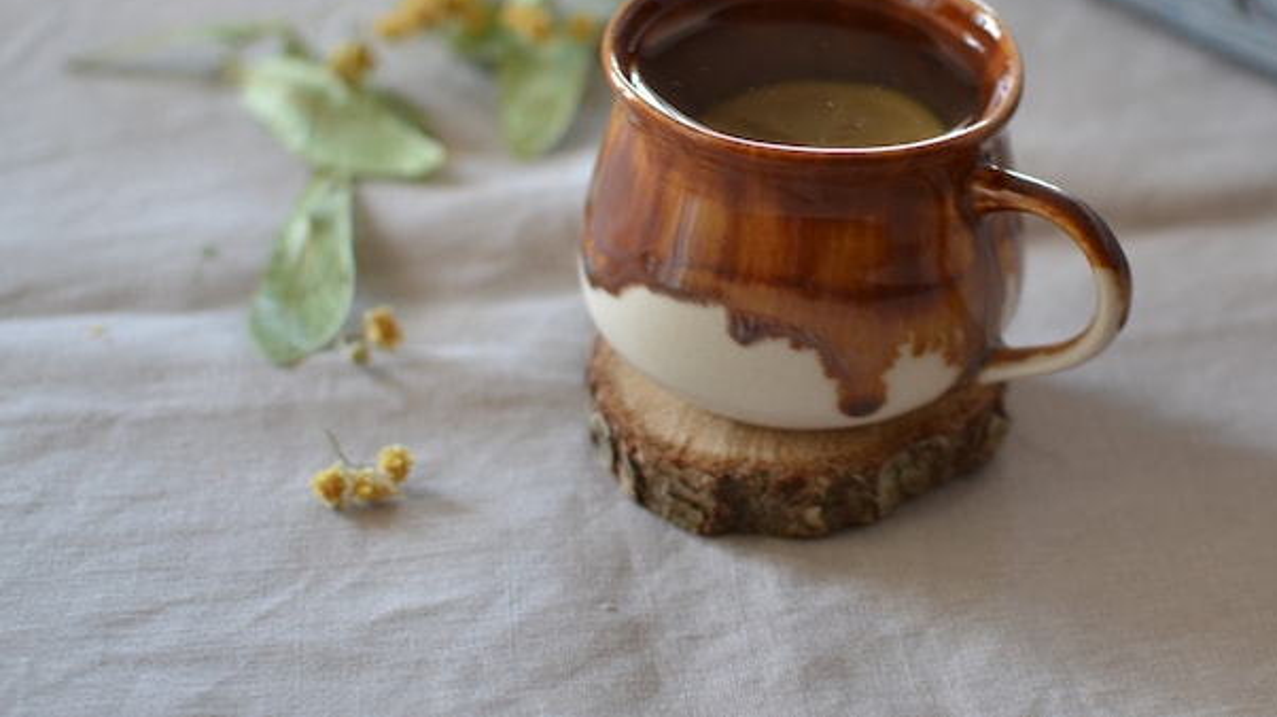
### Range to the wood slice coaster at 779,459? A rough figure will do. Tell me briefly.
50 cm from the camera.

### I'm trying to figure out how much farther back the dried flower sprig at 382,121 is than the brown glazed mug at 819,194. Any idea? A rough figure will do. Tell me briefly.
15 cm more distance.

### From where this photo was taken, how far away is the spot at 1174,204? A rough figure will do. Tell me briefly.
I'd estimate 62 cm.

### Depth of the spot at 1125,138 from the viewer? A rough figure will do. Tell me briefly.
Depth: 65 cm.

### please estimate depth for the mug rim at 788,151
A rough figure will do. Tell me briefly.
That's 47 cm.

